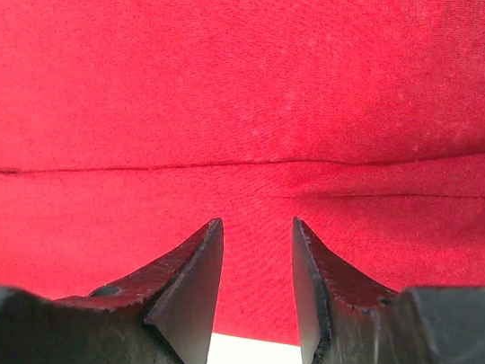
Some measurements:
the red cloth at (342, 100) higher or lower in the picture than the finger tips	higher
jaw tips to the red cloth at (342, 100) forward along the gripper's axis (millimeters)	51
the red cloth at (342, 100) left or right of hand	right
